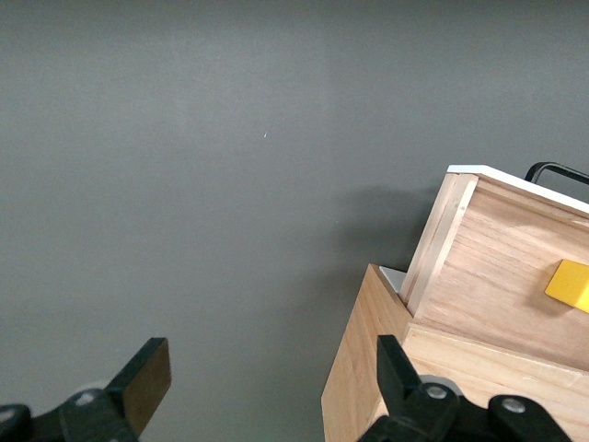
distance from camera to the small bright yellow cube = 42.4 cm
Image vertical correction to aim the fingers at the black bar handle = up
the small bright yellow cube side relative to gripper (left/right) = right
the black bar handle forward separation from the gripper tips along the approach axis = 23.4 cm
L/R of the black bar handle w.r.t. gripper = right
